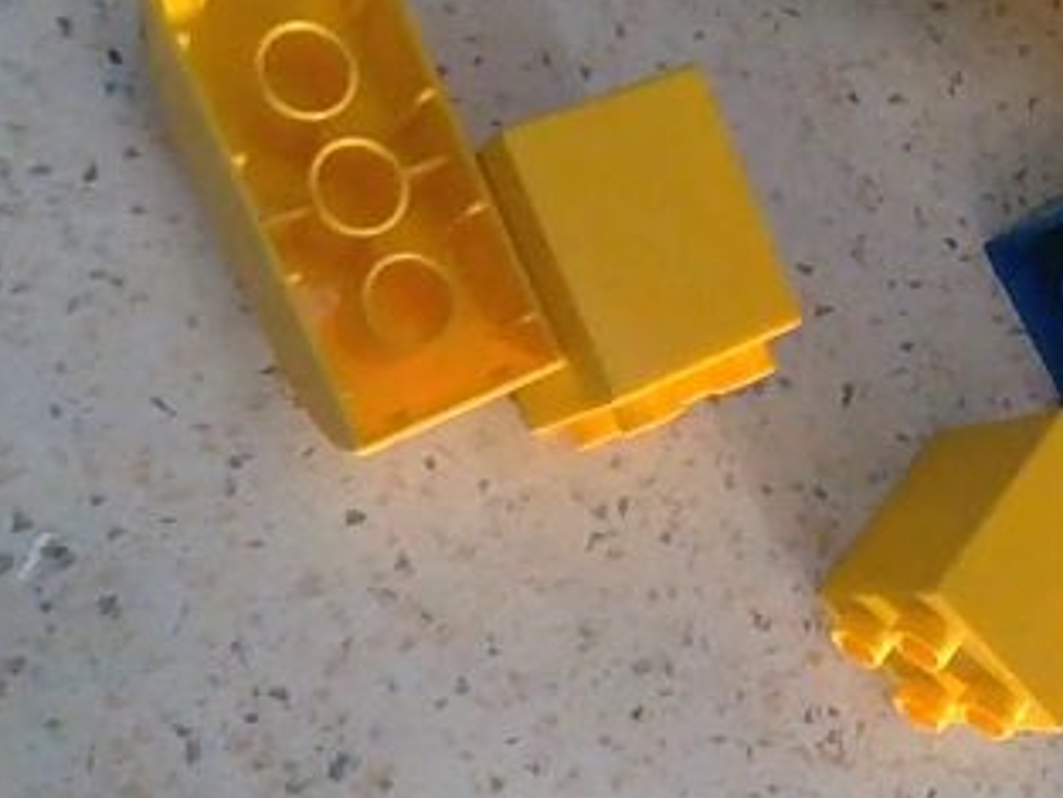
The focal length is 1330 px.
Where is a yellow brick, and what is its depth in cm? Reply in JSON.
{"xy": [626, 202], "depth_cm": 17.3}
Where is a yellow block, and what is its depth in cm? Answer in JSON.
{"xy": [1010, 565], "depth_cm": 19.4}
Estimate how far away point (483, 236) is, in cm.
17.6
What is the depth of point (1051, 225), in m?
0.222
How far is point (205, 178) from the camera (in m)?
0.173
